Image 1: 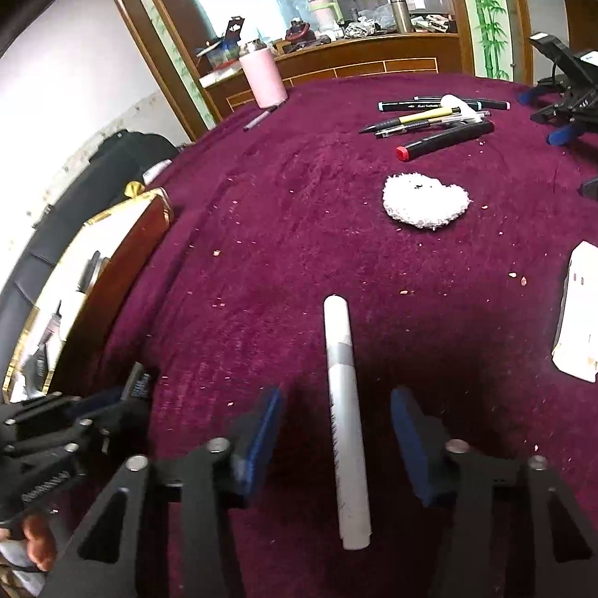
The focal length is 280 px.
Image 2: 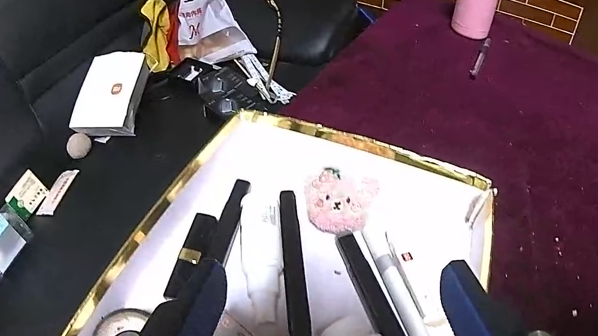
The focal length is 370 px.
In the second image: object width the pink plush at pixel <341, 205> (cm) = 5.0
